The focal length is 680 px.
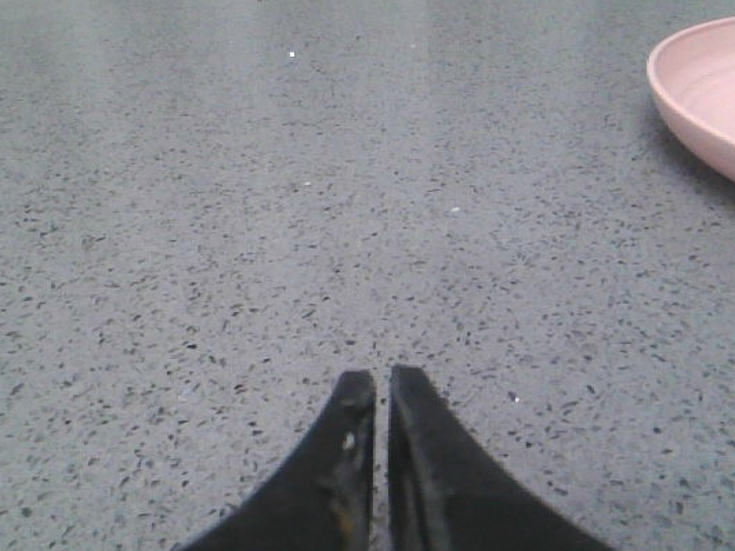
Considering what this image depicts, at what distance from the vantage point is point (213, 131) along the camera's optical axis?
1.069 feet

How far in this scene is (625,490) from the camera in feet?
0.509

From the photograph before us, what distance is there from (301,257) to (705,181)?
0.160 meters

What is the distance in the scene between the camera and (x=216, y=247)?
243 millimetres

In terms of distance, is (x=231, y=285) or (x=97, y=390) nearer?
(x=97, y=390)

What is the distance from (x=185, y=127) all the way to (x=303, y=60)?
107mm

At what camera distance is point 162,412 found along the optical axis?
181 millimetres

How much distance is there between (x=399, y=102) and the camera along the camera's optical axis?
1.137 ft

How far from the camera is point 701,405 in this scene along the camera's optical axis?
17.4cm

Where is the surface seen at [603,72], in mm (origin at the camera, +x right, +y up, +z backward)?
(128, 111, -368)

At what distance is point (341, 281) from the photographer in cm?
22.4

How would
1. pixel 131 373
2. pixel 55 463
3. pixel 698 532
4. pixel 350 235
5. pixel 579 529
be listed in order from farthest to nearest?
pixel 350 235 → pixel 131 373 → pixel 55 463 → pixel 698 532 → pixel 579 529

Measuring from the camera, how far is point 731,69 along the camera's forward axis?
33.2 cm

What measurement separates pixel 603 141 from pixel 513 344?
5.67 inches

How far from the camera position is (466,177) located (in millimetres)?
277

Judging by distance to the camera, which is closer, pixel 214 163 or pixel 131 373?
pixel 131 373

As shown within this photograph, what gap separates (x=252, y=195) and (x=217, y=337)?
8.6cm

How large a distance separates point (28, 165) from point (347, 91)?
158 mm

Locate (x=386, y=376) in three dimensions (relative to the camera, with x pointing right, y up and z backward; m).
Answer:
(0.005, -0.028, -0.187)

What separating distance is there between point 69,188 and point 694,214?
245 millimetres

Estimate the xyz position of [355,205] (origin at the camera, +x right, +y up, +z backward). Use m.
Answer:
(-0.005, 0.027, -0.264)

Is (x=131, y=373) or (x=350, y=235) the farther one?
(x=350, y=235)

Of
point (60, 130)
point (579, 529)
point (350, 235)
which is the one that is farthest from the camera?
point (60, 130)
